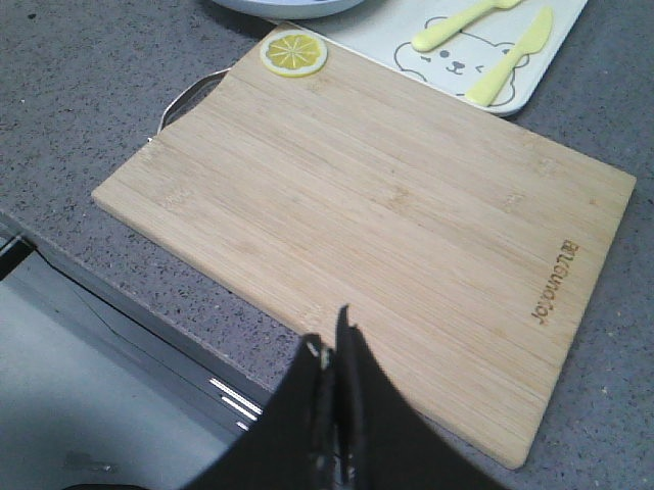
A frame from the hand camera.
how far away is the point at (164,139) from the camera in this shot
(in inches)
Around 15.4 in.
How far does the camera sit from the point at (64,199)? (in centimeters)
Its depth is about 37.8 cm.
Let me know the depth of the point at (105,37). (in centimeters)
Roughly 47.3 cm.
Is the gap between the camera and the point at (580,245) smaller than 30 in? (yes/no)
Yes
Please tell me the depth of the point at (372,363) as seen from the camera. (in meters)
Roughly 0.097 m from the viewpoint.
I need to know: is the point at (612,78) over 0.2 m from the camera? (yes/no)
Yes
